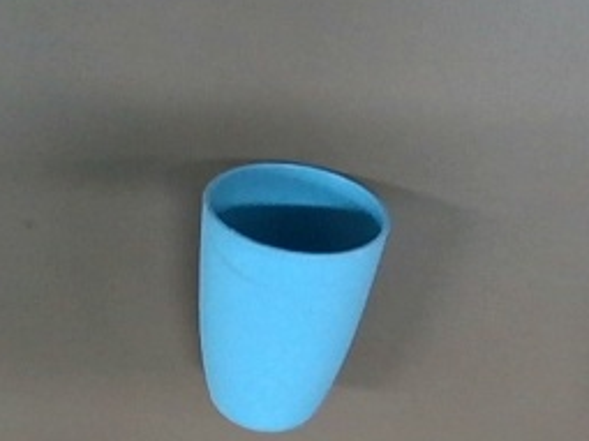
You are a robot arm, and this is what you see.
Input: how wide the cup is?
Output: 72 millimeters.
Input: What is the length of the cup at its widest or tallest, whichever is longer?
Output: 120 millimeters.
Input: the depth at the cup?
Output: 361 millimeters.
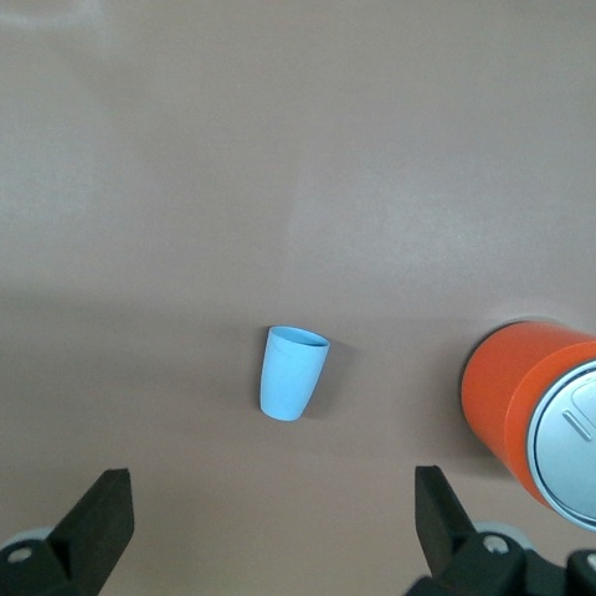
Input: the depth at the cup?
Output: 588 millimeters.
